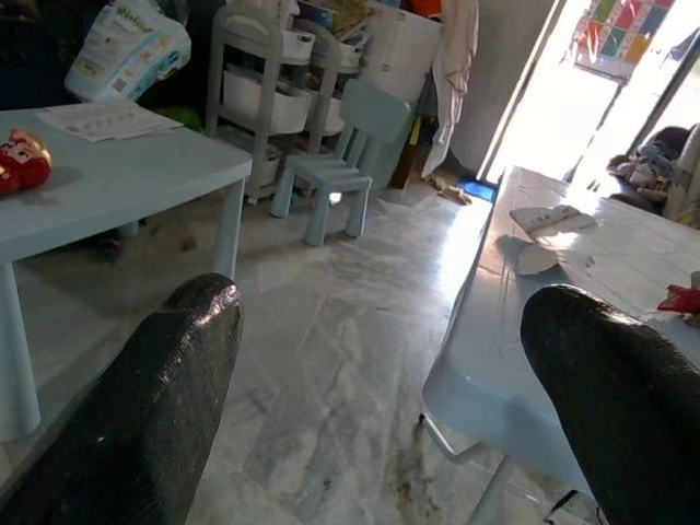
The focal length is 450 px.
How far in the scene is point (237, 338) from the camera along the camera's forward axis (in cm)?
10.2

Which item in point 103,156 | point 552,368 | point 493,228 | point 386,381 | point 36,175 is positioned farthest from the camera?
point 386,381

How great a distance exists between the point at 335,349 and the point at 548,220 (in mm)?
924

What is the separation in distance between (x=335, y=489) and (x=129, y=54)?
1.34 metres

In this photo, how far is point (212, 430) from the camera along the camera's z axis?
85 millimetres

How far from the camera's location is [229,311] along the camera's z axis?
9.1cm

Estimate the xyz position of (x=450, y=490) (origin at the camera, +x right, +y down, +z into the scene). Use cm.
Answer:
(22.4, 53.1, 102.4)

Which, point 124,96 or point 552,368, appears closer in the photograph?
point 552,368

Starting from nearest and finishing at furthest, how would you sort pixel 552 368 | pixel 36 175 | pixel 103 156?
pixel 552 368, pixel 36 175, pixel 103 156

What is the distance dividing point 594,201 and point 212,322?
2.871 ft

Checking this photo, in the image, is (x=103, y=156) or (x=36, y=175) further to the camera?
(x=103, y=156)

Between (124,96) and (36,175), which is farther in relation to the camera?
(124,96)

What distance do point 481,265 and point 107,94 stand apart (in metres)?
1.33

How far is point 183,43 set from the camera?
1.43 meters

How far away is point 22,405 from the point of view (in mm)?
849

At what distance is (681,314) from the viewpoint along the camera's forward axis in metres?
0.45

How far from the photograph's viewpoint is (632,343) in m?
0.07

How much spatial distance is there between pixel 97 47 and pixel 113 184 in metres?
0.74

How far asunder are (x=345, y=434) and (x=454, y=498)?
287mm

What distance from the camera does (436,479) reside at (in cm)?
104.2

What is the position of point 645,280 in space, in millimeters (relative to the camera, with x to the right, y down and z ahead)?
(342, 23, 517)

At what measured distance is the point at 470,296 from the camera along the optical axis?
0.36 meters

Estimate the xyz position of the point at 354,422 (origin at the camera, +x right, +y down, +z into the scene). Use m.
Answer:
(0.004, 0.407, 1.116)
